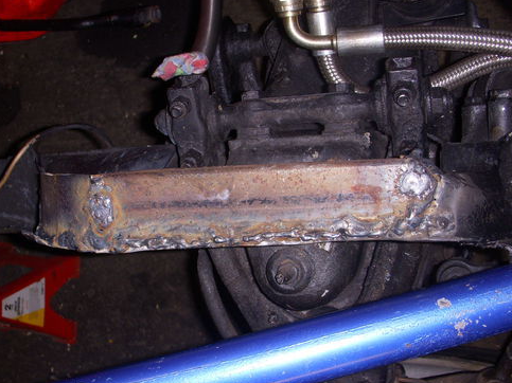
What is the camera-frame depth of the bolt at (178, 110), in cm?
84.0
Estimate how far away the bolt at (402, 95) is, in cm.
81.0
